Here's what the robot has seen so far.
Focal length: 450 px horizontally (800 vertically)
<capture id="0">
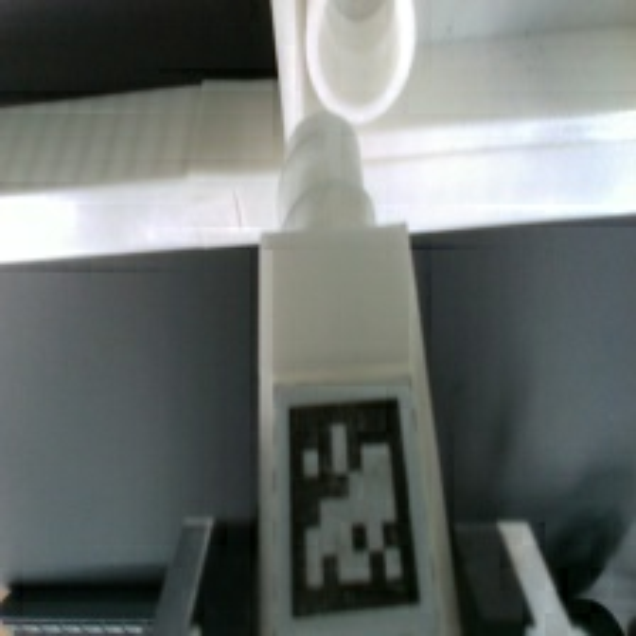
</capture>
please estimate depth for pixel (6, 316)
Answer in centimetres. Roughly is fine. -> 25
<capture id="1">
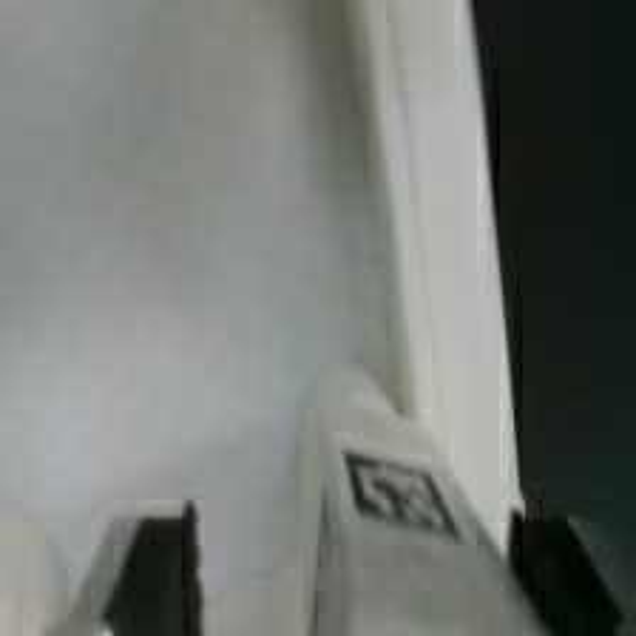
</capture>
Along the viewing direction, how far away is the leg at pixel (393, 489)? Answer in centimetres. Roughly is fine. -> 10
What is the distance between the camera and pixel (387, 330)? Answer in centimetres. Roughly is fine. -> 15
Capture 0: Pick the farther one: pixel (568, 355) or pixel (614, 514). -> pixel (614, 514)
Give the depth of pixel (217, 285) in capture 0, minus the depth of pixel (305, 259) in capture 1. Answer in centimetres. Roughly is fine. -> 9
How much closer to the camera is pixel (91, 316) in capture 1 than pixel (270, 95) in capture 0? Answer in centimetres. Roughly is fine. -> 3
